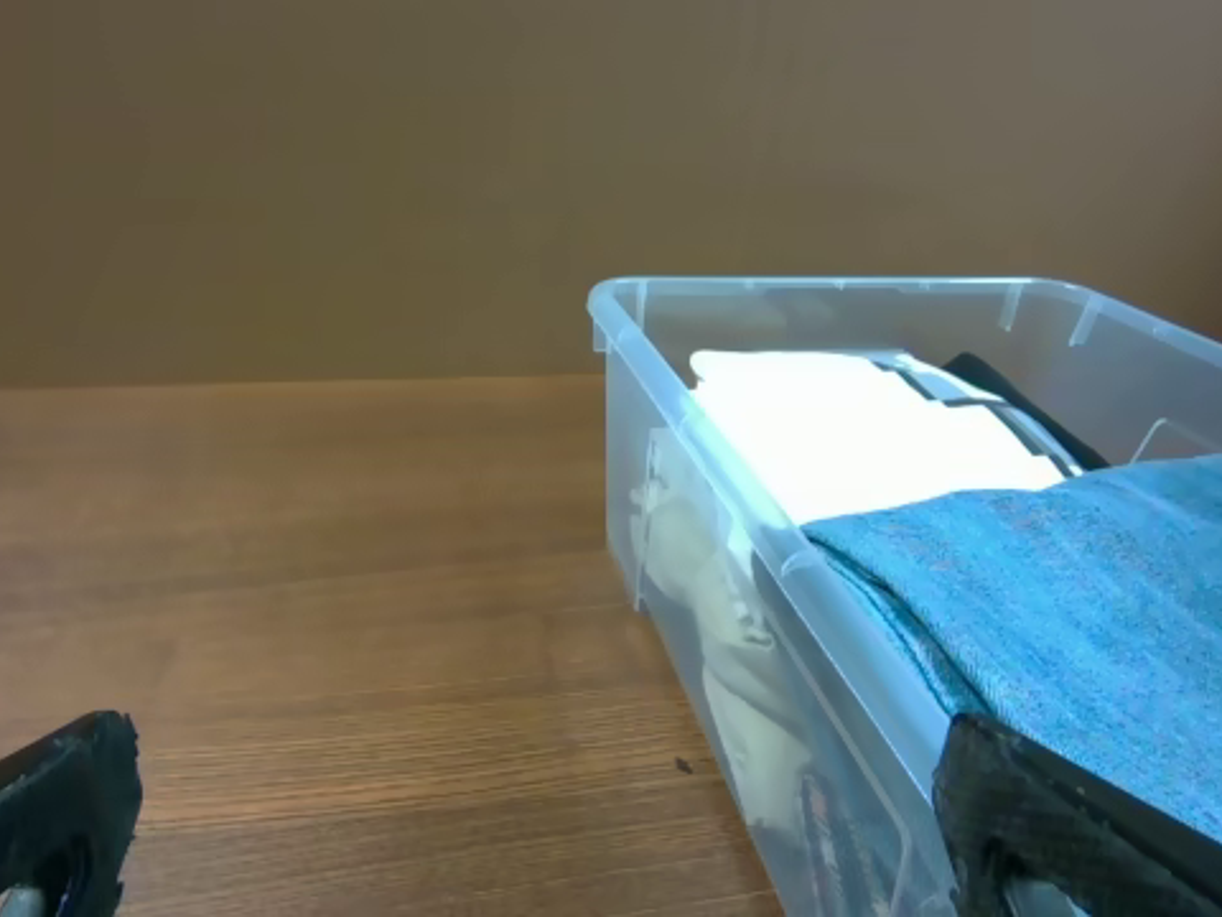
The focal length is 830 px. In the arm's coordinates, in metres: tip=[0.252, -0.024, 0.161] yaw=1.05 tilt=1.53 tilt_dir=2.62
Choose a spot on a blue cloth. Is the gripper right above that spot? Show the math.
Blue cloth: at (1154, 587)
Spot straight below the gripper: below the image
Error right in the image ≈ 0.175 m
Error up in the image ≈ 0.120 m
Image right, in the arm's axes = (cos(yaw), sin(yaw)) = (cos(1.05), sin(1.05)) = (0.498, 0.867)
Image up, in the arm's axes = (-sin(yaw), cos(yaw)) = (-0.867, 0.498)
Move = error right × image right + error up × image up = 0.175 × (0.498, 0.867) + 0.120 × (-0.867, 0.498) = (-0.017, 0.211) m
Target = tip + move = (0.252, -0.024) + (-0.017, 0.211) = (0.235, 0.187) m
Length of the move = √((-0.017)² + 0.211²) = 0.212 m
Lined up (within 0.02 m)? 0.212 ≥ 0.02, so no
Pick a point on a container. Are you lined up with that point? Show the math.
Container: at (849, 317)
Spot straight below the gripper: below the image
Error right in the image ≈ 0.163 m
Error up in the image ≈ 0.357 m
Image right, in the arm's axes = (cos(yaw), sin(yaw)) = (cos(1.05), sin(1.05)) = (0.498, 0.867)
Image up, in the arm's axes = (-sin(yaw), cos(yaw)) = (-0.867, 0.498)
Move = error right × image right + error up × image up = 0.163 × (0.498, 0.867) + 0.357 × (-0.867, 0.498) = (-0.228, 0.319) m
Target = tip + move = (0.252, -0.024) + (-0.228, 0.319) = (0.024, 0.295) m
Length of the move = √((-0.228)² + 0.319²) = 0.392 m
Lined up (within 0.02 m)? 0.392 ≥ 0.02, so no
